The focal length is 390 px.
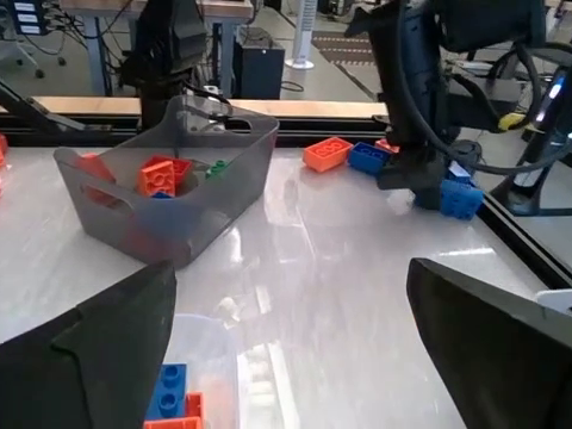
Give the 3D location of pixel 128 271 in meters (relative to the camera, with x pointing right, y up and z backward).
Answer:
(-0.139, -0.050, -0.329)

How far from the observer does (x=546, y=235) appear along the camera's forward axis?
6.495ft

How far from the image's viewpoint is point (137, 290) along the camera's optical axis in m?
0.08

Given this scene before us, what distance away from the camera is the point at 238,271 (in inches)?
13.61

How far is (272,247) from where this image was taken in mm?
380

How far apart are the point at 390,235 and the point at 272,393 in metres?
0.22

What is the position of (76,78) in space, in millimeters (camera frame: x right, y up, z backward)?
(-1718, 1122, -3025)

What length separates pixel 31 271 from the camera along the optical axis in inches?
12.43

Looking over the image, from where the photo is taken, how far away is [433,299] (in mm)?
96

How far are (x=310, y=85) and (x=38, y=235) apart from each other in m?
3.29

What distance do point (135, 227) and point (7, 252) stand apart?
5.29 inches

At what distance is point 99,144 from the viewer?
523mm

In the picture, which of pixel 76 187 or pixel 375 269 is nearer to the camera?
pixel 76 187

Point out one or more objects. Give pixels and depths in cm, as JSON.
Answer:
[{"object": "orange block", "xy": [327, 151], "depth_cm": 50.7}]

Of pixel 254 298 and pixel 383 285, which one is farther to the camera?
pixel 383 285

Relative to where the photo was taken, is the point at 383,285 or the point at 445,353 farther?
the point at 383,285

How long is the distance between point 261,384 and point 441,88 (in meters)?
0.30

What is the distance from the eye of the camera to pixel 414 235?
0.42 metres
